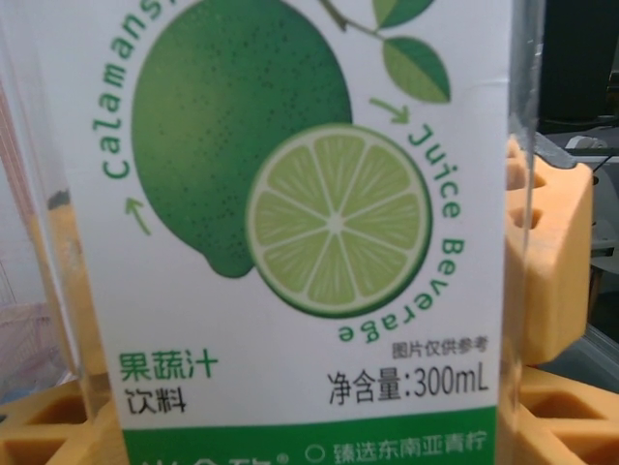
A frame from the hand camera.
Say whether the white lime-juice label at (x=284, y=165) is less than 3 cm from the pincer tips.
Nope.
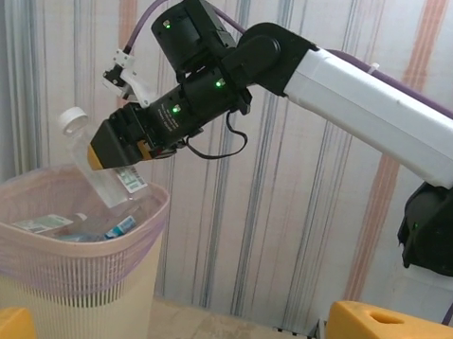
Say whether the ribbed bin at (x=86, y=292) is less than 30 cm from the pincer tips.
Nope.
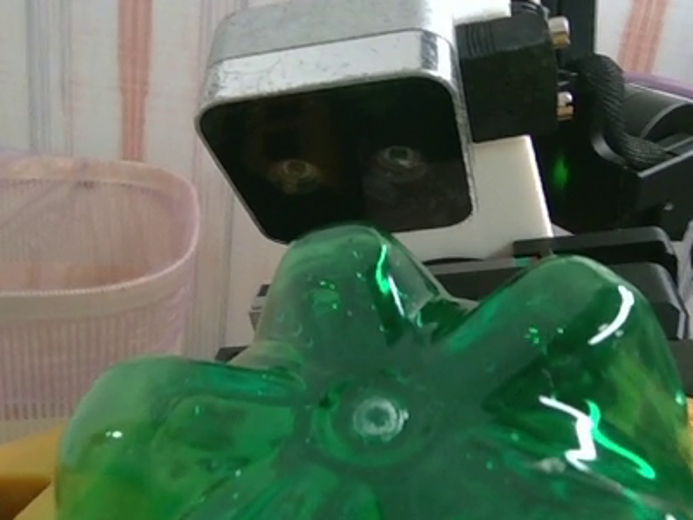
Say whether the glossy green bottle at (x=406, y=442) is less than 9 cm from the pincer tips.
Yep.
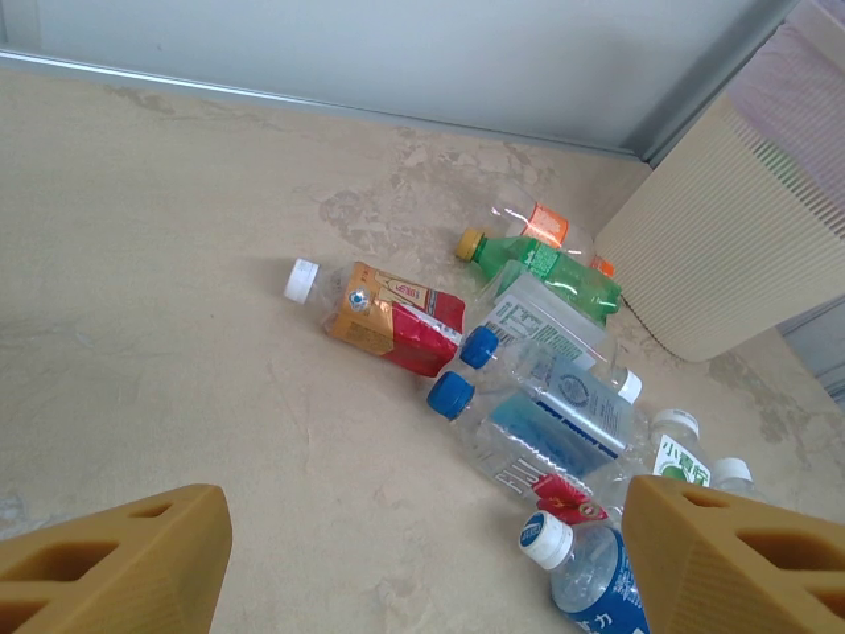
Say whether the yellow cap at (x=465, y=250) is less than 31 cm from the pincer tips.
Nope.
